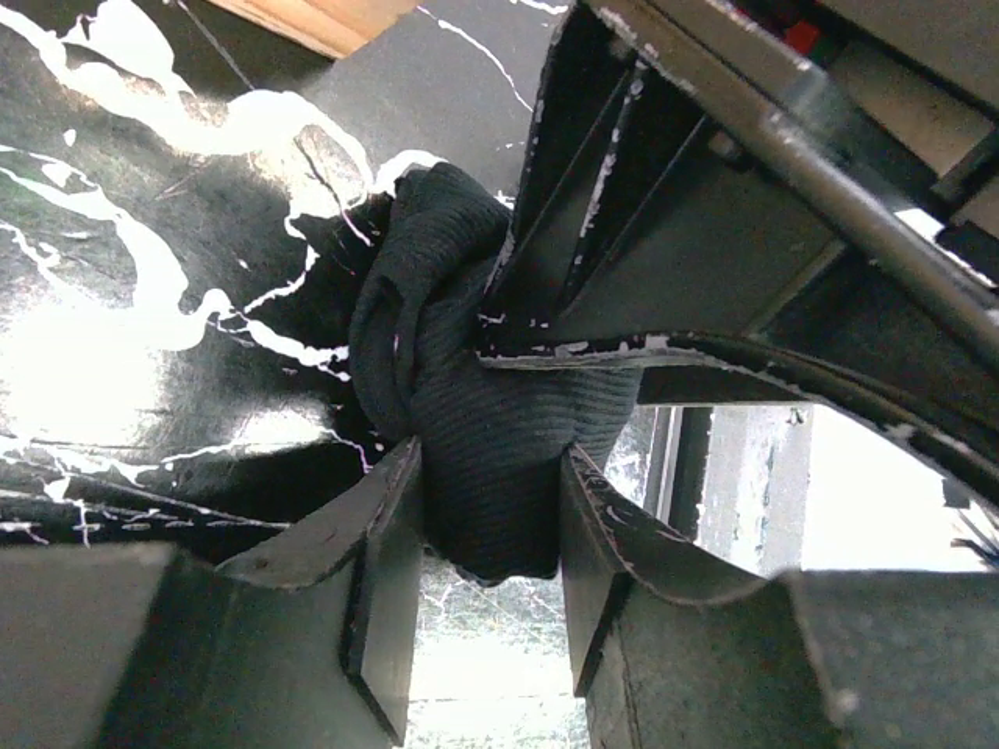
What is the distance between the camera and the black fabric at 494,428?
Answer:
5.2 in
